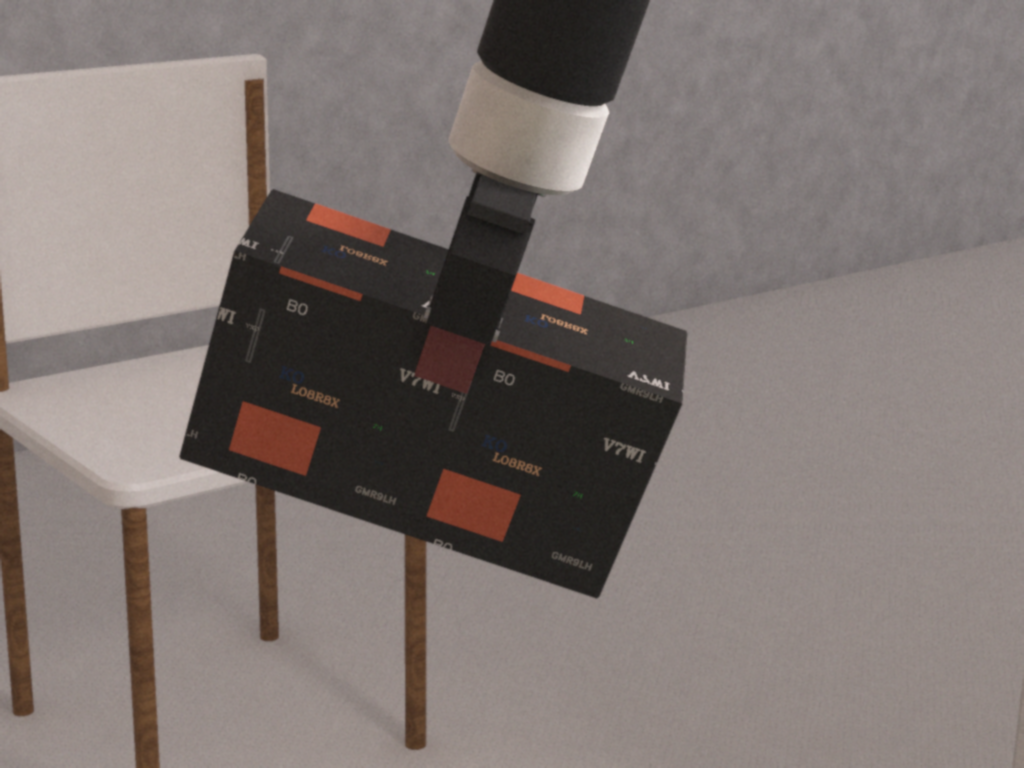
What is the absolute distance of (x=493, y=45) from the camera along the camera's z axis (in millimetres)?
685

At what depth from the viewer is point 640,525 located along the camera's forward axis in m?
3.070

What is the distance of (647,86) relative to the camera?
4.052 metres

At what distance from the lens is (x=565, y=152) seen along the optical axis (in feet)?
2.273

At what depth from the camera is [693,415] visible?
3.601 m

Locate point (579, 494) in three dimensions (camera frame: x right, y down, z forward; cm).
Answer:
(2.8, 4.5, 73.5)

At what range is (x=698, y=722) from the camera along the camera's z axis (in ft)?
7.989

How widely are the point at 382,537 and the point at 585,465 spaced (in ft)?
7.544

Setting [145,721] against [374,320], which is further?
[145,721]

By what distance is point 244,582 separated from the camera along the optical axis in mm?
2829

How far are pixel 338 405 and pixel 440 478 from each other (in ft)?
0.170

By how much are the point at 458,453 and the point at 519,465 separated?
0.083 ft

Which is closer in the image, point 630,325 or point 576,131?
point 576,131

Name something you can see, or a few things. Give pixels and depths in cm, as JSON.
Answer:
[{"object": "box", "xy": [417, 443], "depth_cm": 73.3}]

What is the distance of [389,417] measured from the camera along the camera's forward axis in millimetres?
728

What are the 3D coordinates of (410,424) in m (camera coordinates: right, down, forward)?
(-0.041, 0.016, 0.729)

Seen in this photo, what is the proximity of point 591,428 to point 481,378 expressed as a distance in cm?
4.8
